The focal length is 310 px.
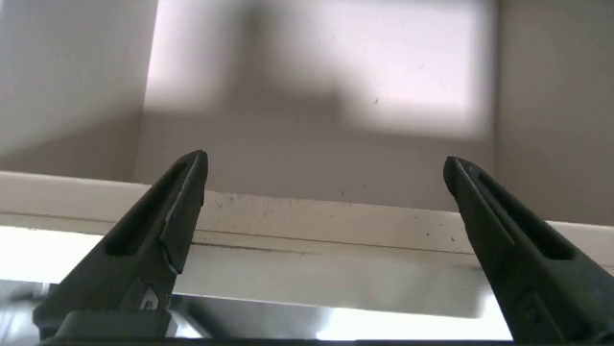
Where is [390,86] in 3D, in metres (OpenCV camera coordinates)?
(0.082, -0.082, 0.301)

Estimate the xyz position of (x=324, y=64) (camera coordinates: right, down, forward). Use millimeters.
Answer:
(18, -103, 302)

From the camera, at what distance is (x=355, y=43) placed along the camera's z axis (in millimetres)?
303

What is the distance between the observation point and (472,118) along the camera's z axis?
299mm

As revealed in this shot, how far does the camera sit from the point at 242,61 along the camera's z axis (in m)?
0.301

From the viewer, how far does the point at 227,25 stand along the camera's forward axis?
0.304m

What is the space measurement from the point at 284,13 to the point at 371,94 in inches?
4.57

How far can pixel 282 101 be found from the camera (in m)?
0.299

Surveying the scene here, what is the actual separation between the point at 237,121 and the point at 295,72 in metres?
0.073

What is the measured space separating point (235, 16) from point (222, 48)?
35 millimetres

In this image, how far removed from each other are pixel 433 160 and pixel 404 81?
81 millimetres

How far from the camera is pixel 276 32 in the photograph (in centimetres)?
30.4

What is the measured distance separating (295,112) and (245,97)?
5.1 cm

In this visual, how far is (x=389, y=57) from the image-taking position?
0.303m

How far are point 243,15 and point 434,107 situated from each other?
20.5 centimetres

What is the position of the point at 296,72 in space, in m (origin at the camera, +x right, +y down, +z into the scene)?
(-0.009, -0.095, 0.301)

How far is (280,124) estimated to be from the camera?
11.66 inches

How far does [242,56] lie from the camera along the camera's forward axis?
0.302m
